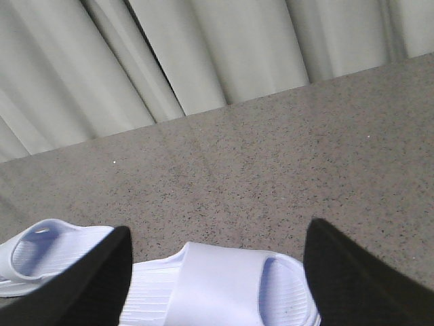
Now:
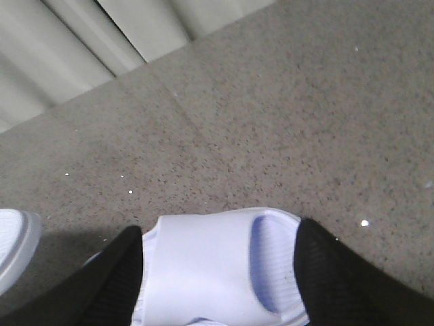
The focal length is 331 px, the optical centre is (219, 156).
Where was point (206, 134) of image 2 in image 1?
[231, 184]
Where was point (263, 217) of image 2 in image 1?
[274, 259]
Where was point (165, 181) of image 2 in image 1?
[189, 218]
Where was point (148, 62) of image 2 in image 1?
[187, 115]
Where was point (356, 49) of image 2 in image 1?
[368, 136]
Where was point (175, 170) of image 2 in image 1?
[200, 210]
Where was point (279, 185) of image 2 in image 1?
[290, 237]
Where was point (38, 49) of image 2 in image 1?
[97, 88]
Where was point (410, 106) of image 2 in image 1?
[407, 190]
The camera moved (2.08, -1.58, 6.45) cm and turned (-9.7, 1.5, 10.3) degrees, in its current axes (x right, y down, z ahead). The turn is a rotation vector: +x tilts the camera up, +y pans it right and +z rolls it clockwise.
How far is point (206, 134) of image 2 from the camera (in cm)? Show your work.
Same point in image 1: (231, 184)
Lens distortion: small
With the camera's turn undone = (231, 184) rotated by (9.7, -1.5, -10.3) degrees = (222, 126)
Parallax in x = 222 - 206 = 16 px
Pixels from centre = 222 - 219 = 3 px
Depth = (focal length * move right - pixels from centre * move ahead) / parallax = (331 * 2.08 - 3 * 6.45) / 16 = (688.48 - 19.35) / 16 = 669.13 / 16 = 41.8 cm
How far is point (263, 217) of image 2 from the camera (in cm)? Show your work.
Same point in image 1: (274, 259)
Lens distortion: small
With the camera's turn undone = (274, 259) rotated by (9.7, -1.5, -10.3) degrees = (275, 190)
Parallax in y = 190 - 217 = -27 px
Pixels from centre = 190 - 156 = 34 px
Depth = (focal length * move down - pixels from centre * move ahead) / parallax = (331 * (-1.58) - 34 * 6.45) / (-27) = (-522.98 - 219.3) / (-27) = -742.28 / (-27) = 27.5 cm
